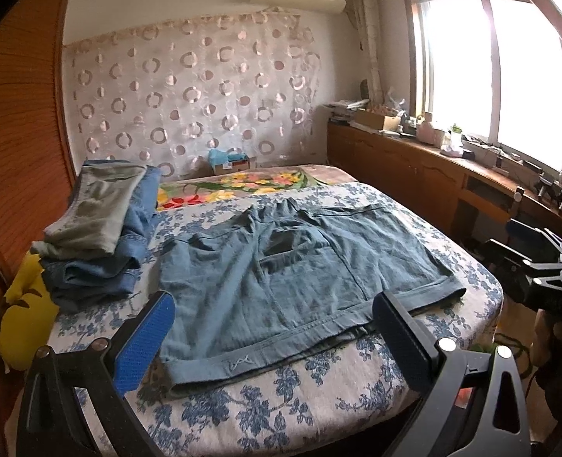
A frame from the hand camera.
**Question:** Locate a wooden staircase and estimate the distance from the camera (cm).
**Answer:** I don't see a wooden staircase.

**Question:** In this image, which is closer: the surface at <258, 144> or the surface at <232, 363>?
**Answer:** the surface at <232, 363>

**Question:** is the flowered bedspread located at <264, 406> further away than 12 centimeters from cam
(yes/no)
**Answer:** yes

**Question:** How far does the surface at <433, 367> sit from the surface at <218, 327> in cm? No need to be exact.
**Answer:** 22 centimeters

